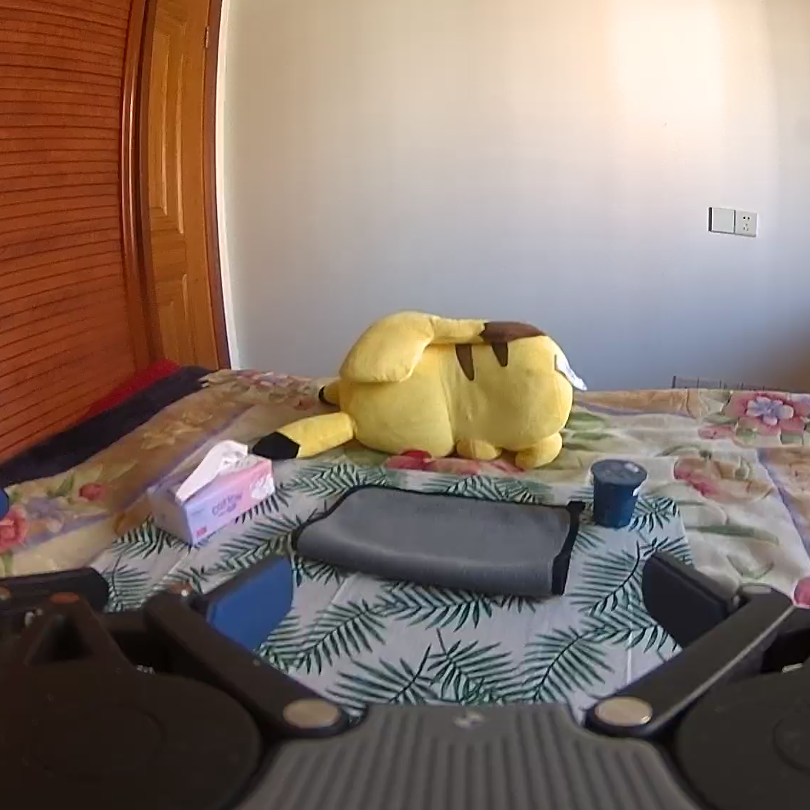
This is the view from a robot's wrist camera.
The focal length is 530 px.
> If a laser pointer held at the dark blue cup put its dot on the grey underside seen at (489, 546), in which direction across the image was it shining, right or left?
left
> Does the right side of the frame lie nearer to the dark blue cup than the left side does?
yes
